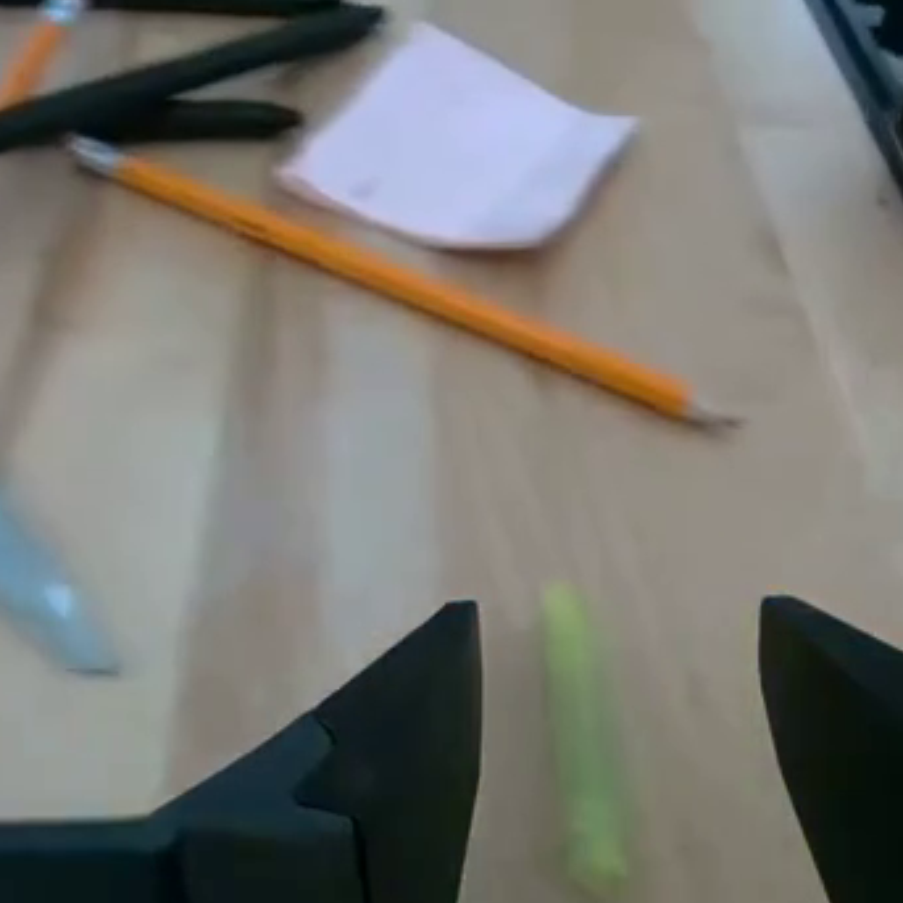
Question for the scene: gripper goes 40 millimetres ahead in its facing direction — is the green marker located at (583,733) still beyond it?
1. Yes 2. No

2

